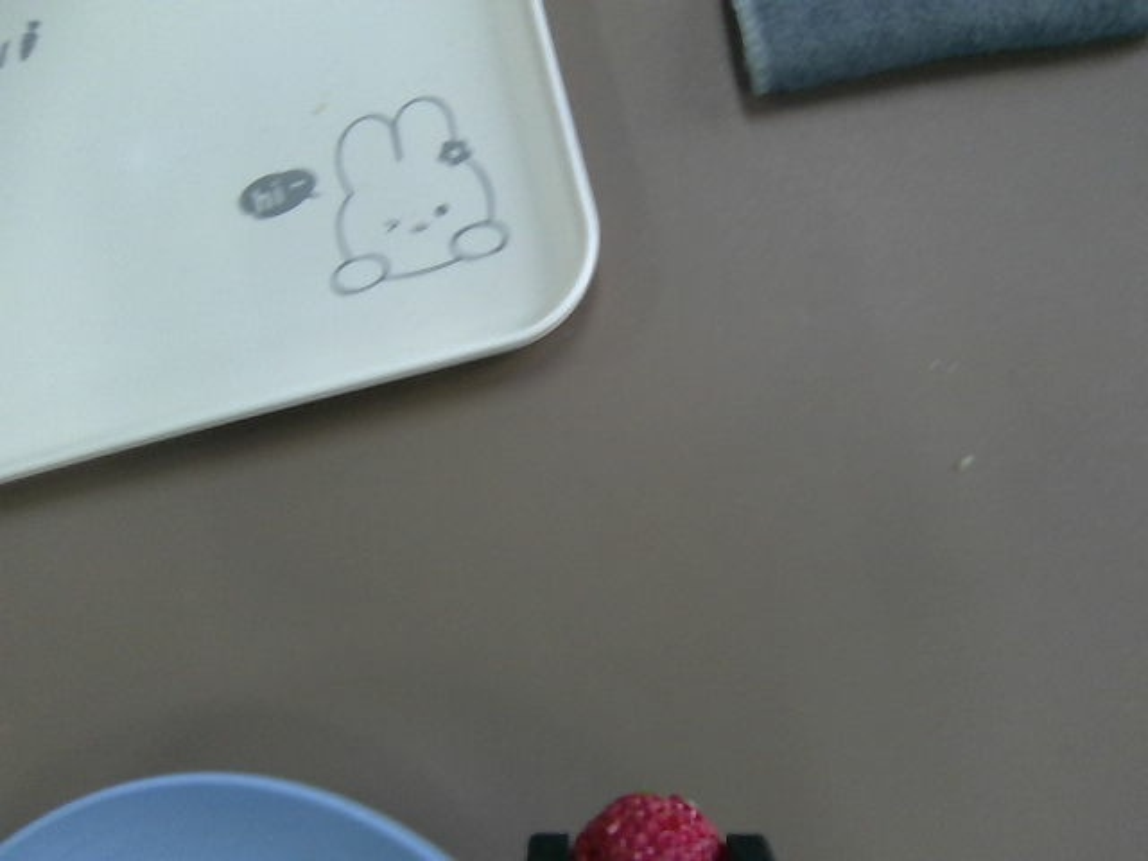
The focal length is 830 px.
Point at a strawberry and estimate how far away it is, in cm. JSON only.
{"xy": [643, 826], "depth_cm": 14.0}
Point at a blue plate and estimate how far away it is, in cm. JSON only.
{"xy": [182, 817], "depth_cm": 22.2}
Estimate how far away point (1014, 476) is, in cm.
22.6
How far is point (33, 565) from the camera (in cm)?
27.4
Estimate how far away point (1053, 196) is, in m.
0.24
